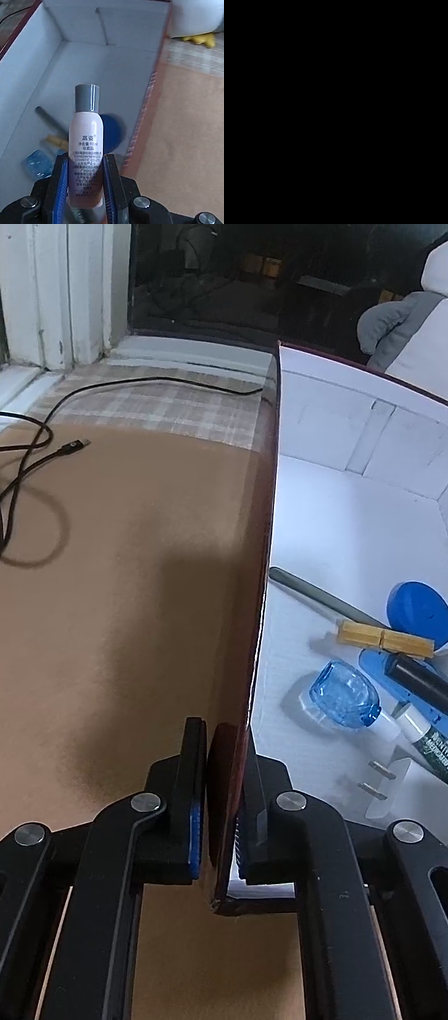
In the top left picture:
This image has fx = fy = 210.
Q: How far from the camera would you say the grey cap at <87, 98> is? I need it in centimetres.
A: 12 cm.
